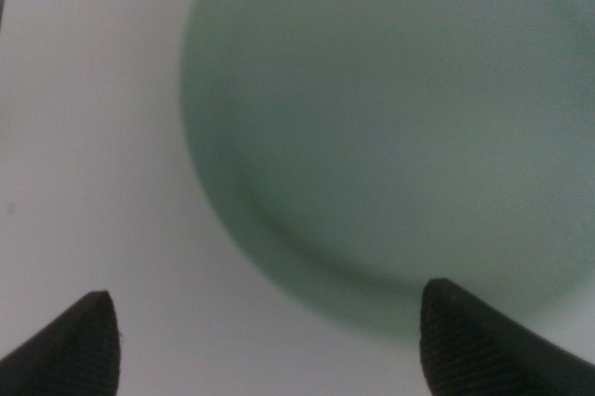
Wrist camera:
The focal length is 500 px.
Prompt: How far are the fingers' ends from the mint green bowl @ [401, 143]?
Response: 12.1 cm.

